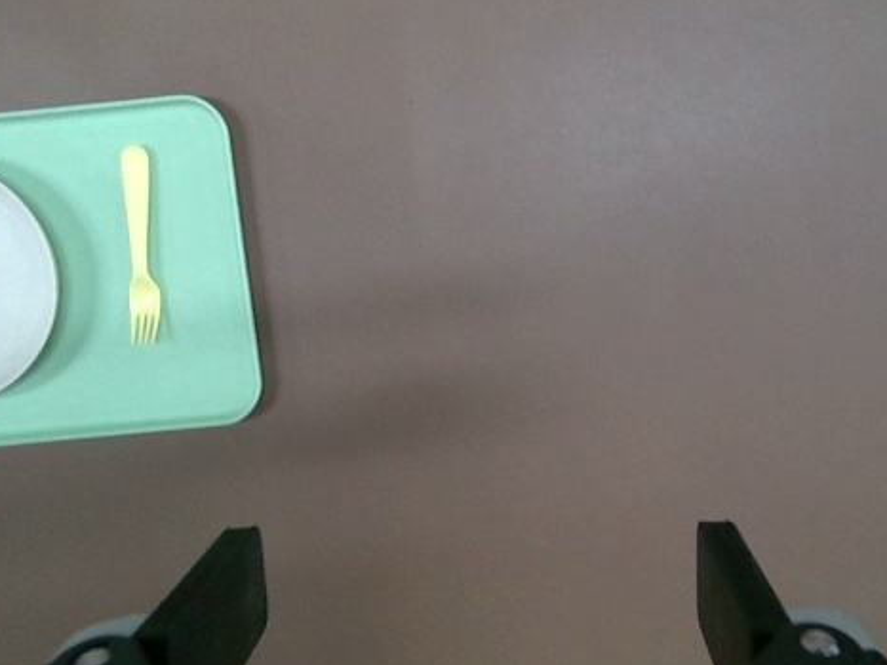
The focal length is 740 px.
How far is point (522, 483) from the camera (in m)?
0.61
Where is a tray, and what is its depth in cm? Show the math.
Location: (96, 385)
Edges: (59, 109), (91, 435)
Size in the image = sqrt((91 - 59)^2 + (435 - 109)^2) = 328 px
Actual size ≈ 26.6 cm
Depth = focal length * actual size / size in the image = 740 * 26.6 / 328 = 60.0 cm
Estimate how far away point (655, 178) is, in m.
0.59
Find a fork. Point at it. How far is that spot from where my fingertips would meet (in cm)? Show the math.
Where the fingertips would meet: at (481, 534), depth ≈ 16.4 cm
Fork: at (134, 159), depth ≈ 57.9 cm
Forward = object depth - fingertip depth = 57.9 - 16.4 = 41.5 cm
Right of the fingertips ≈ -30.2 cm
Down from the fingertips ≈ -14.4 cm
Straight-line distance = sqrt(forward^2 + right^2 + down^2) = sqrt(41.5^2 + (-30.2)^2 + (-14.4)^2) = 53.3 cm
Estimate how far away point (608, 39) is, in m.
0.57
